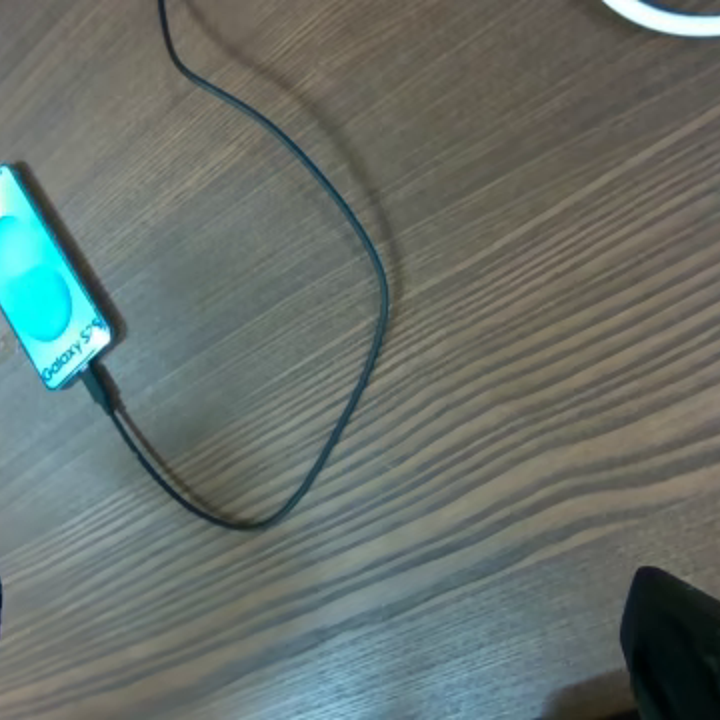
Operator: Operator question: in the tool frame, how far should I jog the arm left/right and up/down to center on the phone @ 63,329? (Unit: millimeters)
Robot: The gripper should go 165 mm left and 87 mm down.
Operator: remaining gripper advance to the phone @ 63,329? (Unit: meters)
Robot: Still 0.319 m.
